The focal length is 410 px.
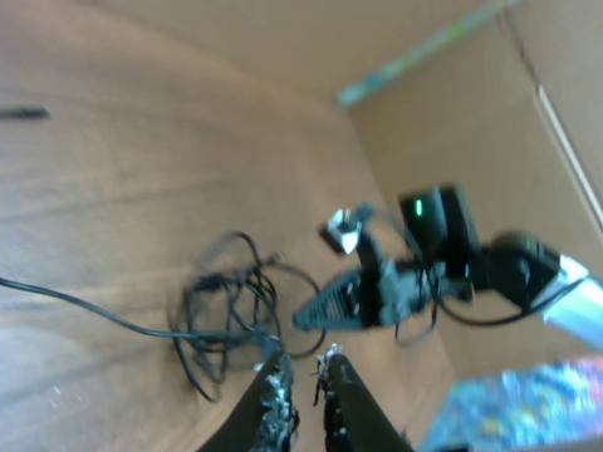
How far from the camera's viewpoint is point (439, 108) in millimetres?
1034

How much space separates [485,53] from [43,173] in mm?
966

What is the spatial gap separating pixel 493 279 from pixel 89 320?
1.293 feet

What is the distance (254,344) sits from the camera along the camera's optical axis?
532 millimetres

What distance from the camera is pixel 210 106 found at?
25.98 inches

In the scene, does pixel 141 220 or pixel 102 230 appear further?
pixel 141 220

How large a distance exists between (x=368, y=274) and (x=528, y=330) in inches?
29.99

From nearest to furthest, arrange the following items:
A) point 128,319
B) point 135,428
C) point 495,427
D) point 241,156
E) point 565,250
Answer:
1. point 135,428
2. point 128,319
3. point 241,156
4. point 565,250
5. point 495,427

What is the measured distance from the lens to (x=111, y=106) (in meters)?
0.500

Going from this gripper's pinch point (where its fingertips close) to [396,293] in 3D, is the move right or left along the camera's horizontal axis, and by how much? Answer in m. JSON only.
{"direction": "right", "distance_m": 0.092}

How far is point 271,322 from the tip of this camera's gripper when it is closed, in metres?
0.490

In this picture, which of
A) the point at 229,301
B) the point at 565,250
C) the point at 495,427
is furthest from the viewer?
the point at 495,427

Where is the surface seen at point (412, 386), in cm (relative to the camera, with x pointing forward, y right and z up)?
(82.8, 22.9, -32.9)

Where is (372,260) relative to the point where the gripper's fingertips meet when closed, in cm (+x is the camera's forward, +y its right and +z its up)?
(32.1, 7.1, -0.1)

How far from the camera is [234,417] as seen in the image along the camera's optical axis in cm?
6.4

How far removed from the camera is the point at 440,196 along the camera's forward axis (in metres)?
0.439

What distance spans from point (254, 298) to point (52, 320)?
0.848 feet

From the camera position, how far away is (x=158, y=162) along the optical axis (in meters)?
0.527

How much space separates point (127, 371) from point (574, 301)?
1.434 ft

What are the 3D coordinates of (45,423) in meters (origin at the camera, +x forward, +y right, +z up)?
(0.324, -0.201, -0.156)

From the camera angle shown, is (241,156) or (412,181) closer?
(241,156)

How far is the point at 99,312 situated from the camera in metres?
0.392

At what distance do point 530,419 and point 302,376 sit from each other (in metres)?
0.739

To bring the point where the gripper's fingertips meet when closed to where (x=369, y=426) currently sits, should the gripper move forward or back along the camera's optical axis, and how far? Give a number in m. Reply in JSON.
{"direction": "back", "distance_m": 0.035}

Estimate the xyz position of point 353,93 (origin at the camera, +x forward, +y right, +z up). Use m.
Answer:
(1.140, 0.147, 0.371)

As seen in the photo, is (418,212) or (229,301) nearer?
(418,212)

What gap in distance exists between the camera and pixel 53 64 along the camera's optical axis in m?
0.459
